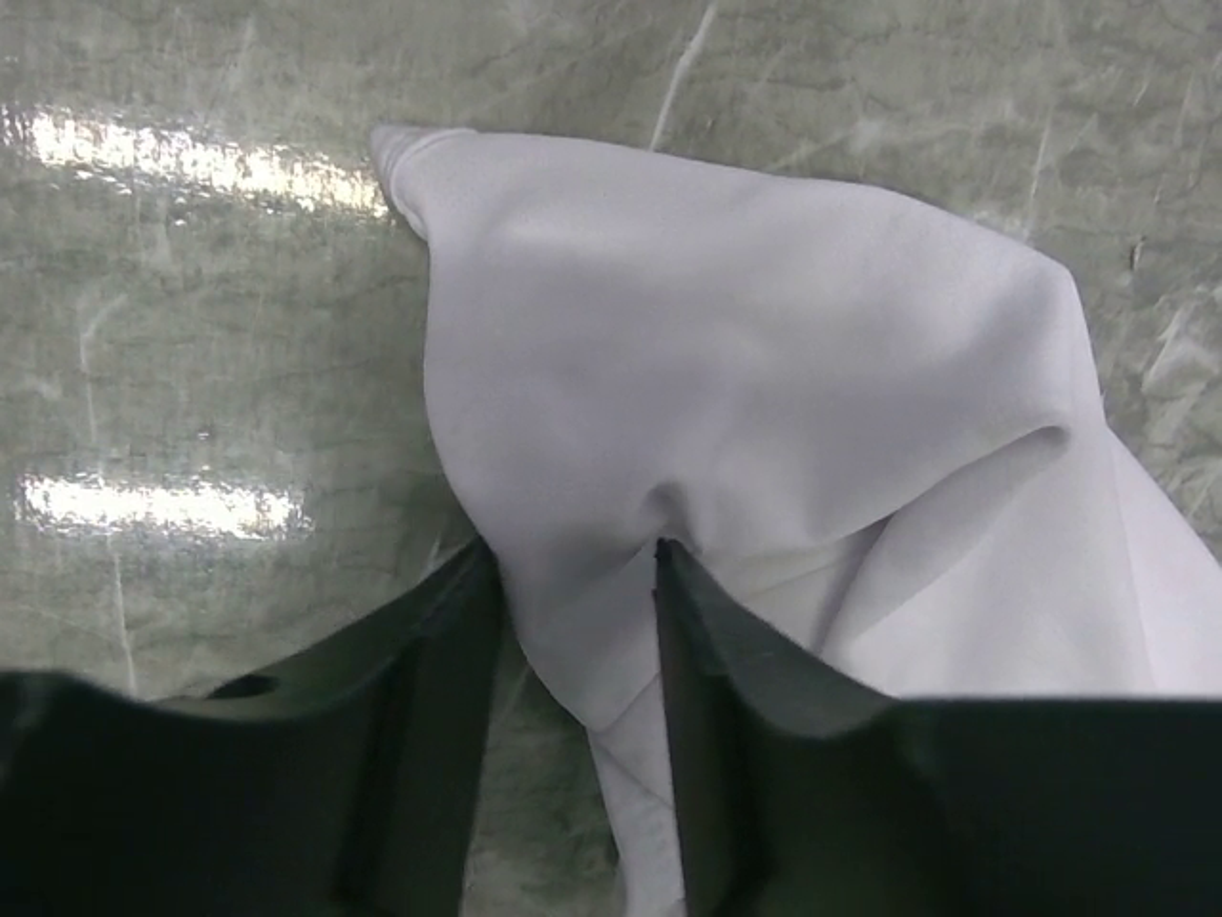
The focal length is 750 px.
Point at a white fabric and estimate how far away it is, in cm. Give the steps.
Location: (825, 383)
Opposite edges: (451, 481), (1088, 351)
Size in the image = √((1088 - 451)² + (481 - 351)²) = 650 px
Actual size ≈ 12.7 cm
Distance = focal length × actual size / size in the image = 750 × 12.7 / 650 = 14.7 cm
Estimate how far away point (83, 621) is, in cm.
13.8
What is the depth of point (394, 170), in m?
0.134
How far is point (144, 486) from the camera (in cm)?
13.5
